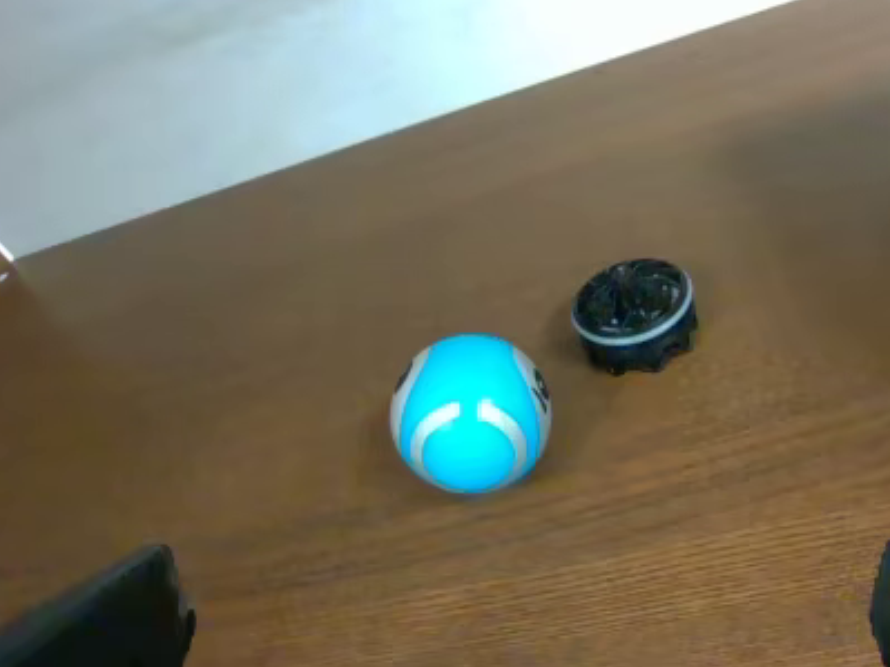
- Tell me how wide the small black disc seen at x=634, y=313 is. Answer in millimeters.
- About 52 millimeters.
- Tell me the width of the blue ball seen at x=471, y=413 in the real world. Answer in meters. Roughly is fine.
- It measures about 0.06 meters.
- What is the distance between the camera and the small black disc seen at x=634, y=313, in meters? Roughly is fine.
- Its depth is about 0.30 meters.
